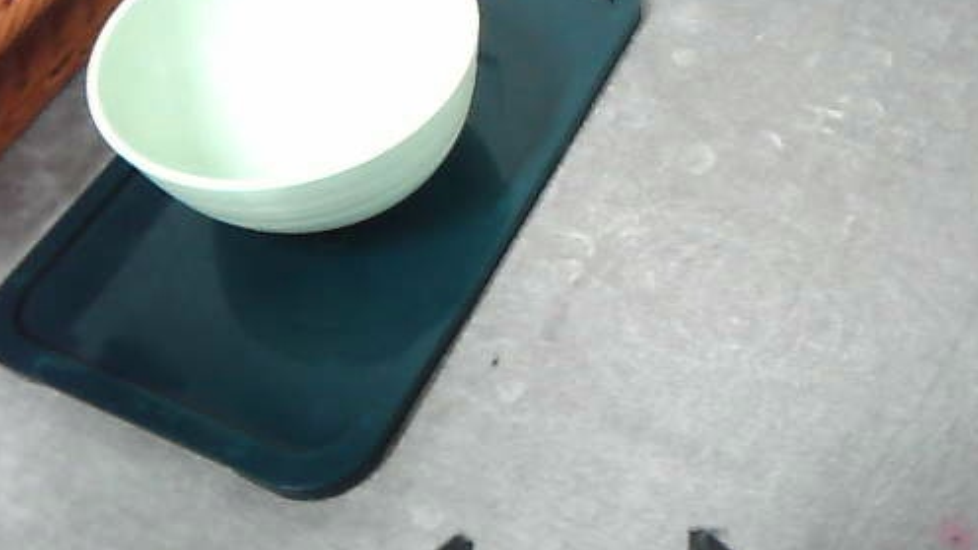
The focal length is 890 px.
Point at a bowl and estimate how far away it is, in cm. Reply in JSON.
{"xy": [280, 75], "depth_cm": 35.4}
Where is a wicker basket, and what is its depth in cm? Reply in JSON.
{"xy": [14, 54], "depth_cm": 34.9}
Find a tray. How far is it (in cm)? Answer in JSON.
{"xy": [277, 355], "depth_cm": 31.3}
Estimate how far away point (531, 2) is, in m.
0.397
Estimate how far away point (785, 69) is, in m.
0.373
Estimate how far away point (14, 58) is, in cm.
35.1
